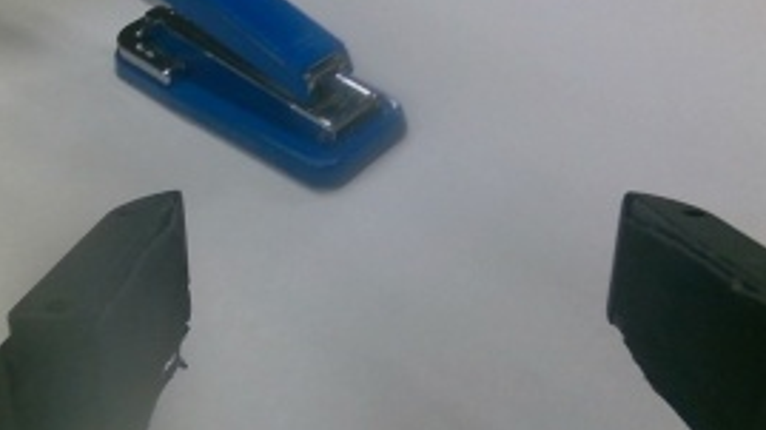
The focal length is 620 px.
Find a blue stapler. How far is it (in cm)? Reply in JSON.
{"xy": [226, 52], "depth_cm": 24.0}
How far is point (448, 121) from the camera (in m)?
0.239
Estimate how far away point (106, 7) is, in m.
0.319
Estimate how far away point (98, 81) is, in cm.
27.2
